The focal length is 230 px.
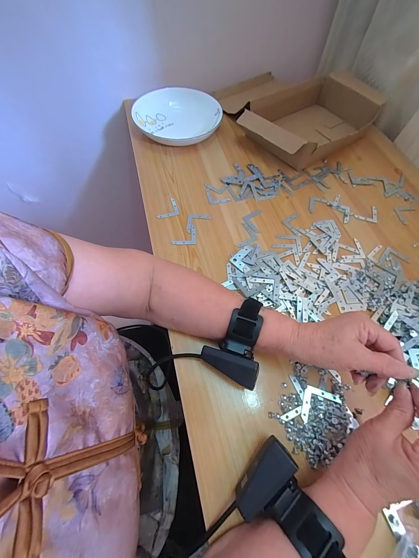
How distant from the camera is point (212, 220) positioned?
0.42 meters

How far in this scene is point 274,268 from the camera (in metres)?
0.37

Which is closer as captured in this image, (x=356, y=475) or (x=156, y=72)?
(x=356, y=475)

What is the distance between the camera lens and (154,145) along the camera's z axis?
1.655 feet

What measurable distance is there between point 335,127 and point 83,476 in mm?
832

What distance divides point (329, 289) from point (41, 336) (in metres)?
0.37

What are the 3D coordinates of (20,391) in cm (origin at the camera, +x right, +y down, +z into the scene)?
(-12.0, 7.2, 14.4)

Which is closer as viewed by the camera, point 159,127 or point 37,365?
point 37,365

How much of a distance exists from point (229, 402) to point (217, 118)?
64.0 centimetres

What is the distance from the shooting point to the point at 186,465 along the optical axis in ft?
1.94

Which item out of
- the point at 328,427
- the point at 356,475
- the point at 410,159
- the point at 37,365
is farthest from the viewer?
the point at 410,159

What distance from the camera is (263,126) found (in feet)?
1.57

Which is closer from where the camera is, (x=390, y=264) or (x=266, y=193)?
(x=390, y=264)

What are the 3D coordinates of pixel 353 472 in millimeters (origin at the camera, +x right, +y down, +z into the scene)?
(129, 173, 203)

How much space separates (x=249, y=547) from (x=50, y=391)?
220 mm

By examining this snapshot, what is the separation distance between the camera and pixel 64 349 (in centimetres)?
17.7

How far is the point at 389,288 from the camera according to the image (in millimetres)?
365

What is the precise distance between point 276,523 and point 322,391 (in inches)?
5.56

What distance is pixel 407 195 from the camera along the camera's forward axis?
48.4 cm

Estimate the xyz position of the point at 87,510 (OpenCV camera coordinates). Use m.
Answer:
(-0.083, 0.158, 0.154)

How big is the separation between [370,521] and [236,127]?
648 mm

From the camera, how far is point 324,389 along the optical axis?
292 mm

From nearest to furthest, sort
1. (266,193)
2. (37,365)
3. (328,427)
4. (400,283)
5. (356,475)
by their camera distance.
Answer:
(37,365) < (356,475) < (328,427) < (400,283) < (266,193)
